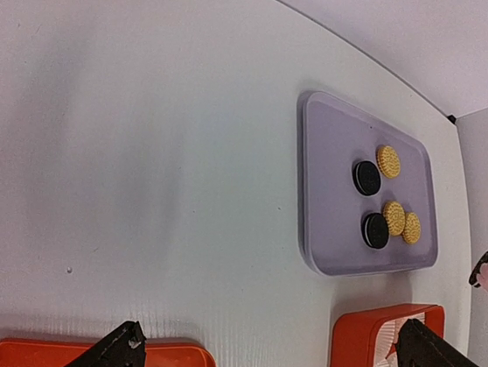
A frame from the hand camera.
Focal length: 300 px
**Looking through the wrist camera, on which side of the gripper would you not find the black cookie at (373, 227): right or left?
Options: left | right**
left

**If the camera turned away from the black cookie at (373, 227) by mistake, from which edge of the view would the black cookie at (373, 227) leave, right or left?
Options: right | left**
right

